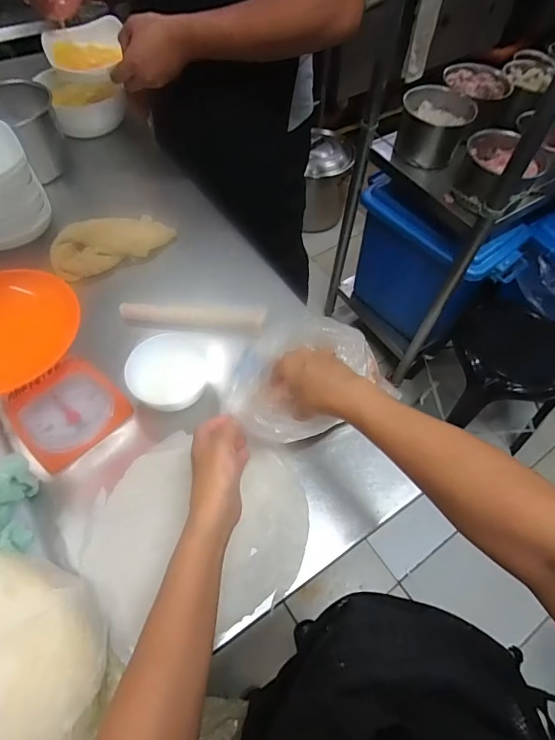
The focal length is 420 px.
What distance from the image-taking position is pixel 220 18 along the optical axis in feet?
2.23

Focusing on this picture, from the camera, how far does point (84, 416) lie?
50.1 centimetres

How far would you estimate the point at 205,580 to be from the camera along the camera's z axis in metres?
0.35

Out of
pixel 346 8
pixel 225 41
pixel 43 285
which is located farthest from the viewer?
pixel 225 41

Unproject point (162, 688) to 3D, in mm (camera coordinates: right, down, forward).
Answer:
(-83, 230, 300)

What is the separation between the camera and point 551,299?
1.18 m

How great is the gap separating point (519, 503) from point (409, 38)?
229.3 centimetres

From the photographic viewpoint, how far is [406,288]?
126.3 centimetres

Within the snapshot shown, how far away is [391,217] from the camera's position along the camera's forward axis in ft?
3.89

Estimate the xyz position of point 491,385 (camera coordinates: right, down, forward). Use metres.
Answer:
(0.563, 0.041, 1.095)

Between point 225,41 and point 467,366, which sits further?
point 467,366

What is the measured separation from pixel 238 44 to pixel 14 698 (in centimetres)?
91.0

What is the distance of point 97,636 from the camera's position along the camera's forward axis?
39.1 centimetres

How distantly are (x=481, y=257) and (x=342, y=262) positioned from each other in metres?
0.52

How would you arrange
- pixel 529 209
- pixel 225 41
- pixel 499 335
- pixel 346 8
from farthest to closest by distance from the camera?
pixel 499 335 > pixel 529 209 > pixel 225 41 > pixel 346 8

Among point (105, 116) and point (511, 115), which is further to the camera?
point (511, 115)

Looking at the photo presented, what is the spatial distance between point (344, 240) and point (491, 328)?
1.736 feet

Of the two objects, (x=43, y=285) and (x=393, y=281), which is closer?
(x=43, y=285)

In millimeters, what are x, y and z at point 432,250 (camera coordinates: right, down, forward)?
(414, -318, 1109)

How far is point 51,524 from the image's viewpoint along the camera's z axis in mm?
472

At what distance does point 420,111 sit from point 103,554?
1.19 meters

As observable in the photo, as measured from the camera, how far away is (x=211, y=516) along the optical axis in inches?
14.25

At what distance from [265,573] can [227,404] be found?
19.1cm
